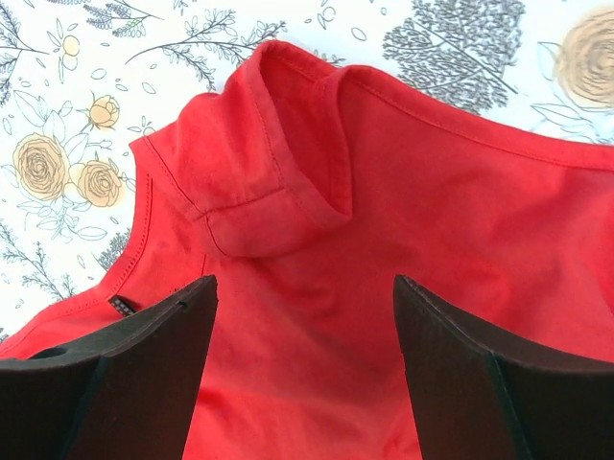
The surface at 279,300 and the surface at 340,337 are 3.4 cm apart.
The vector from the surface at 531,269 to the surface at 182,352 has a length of 14.0 cm.
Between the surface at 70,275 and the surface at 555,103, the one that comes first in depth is the surface at 555,103.
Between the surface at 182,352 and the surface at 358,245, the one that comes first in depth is the surface at 182,352.
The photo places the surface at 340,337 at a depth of 18.0 cm.
